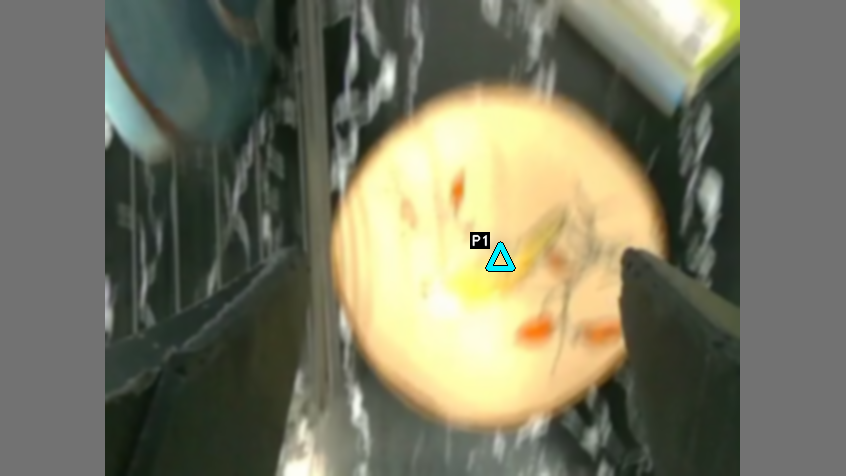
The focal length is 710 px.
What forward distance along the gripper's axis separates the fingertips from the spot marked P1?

~16.6 centimetres

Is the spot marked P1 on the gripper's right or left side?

right

